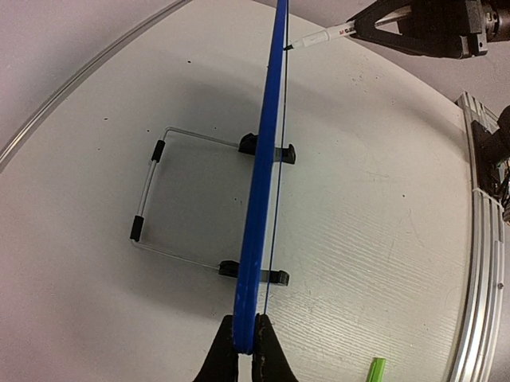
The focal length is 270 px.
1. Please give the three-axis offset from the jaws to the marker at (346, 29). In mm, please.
Right 74 mm, then up 120 mm, then forward 147 mm.
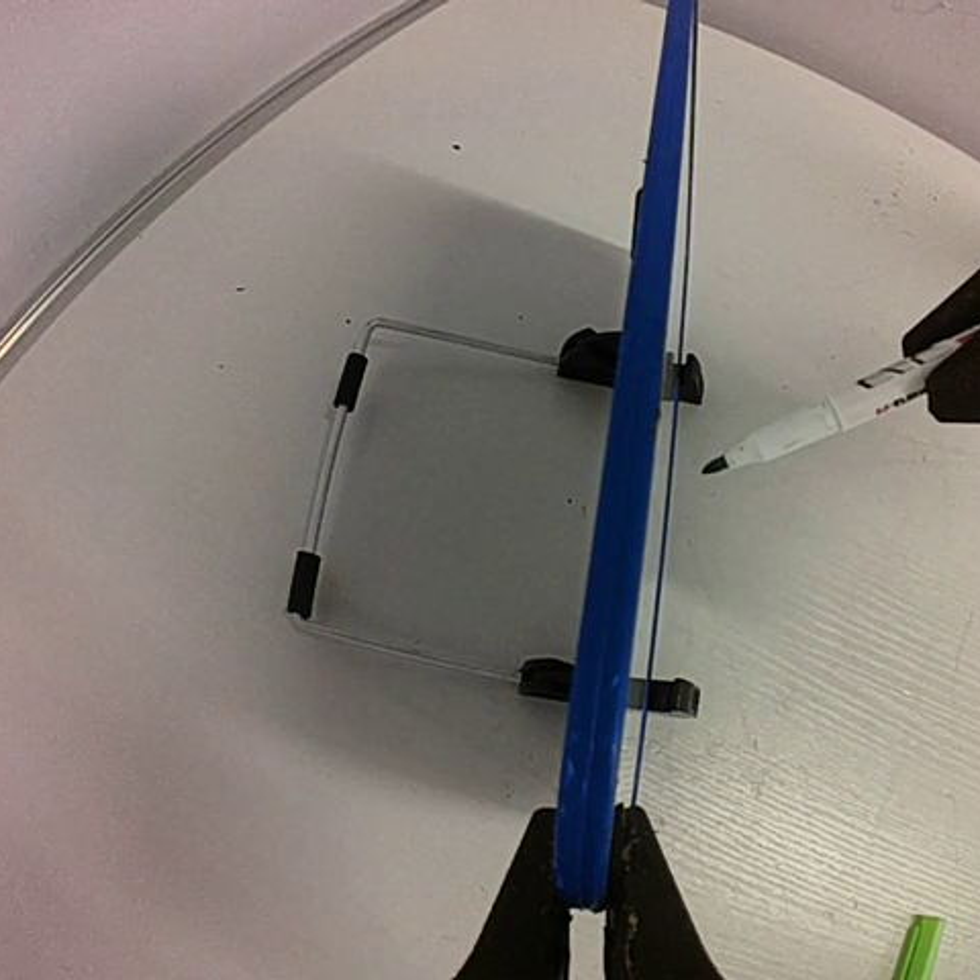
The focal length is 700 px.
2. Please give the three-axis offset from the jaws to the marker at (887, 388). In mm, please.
Right 70 mm, then up 39 mm, then forward 90 mm.
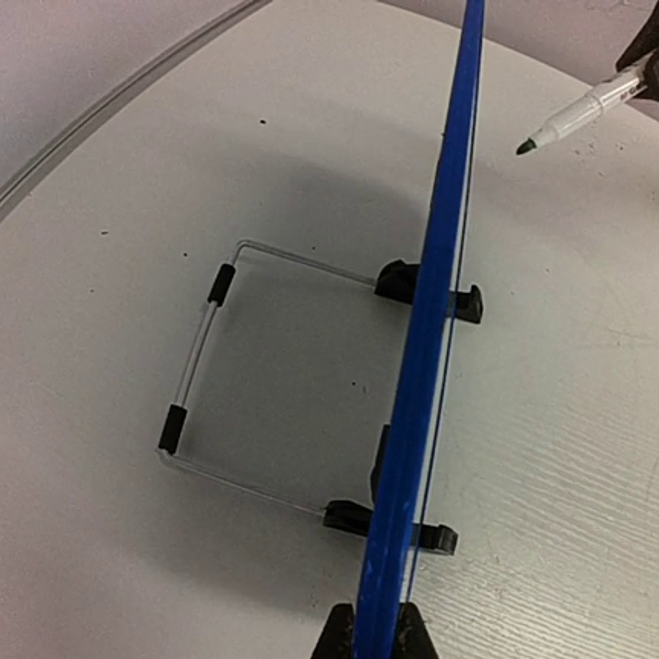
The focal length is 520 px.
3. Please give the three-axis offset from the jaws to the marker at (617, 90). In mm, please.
Right 82 mm, then up 105 mm, then forward 115 mm.
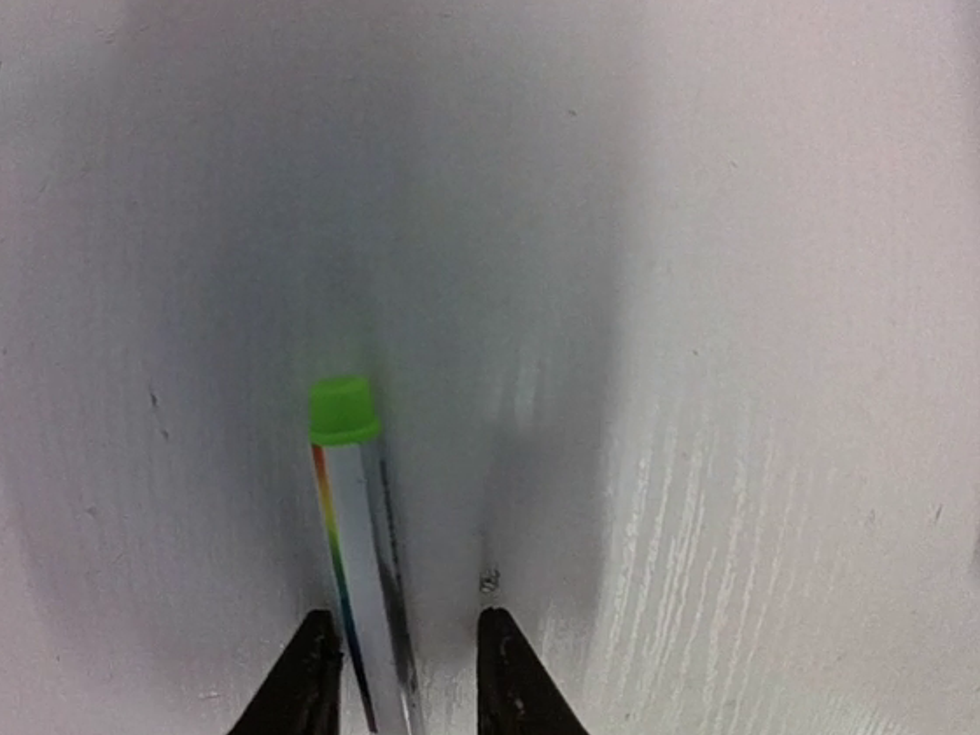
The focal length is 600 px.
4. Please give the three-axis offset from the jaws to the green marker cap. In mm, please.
Left 11 mm, then up 38 mm, then forward 12 mm.
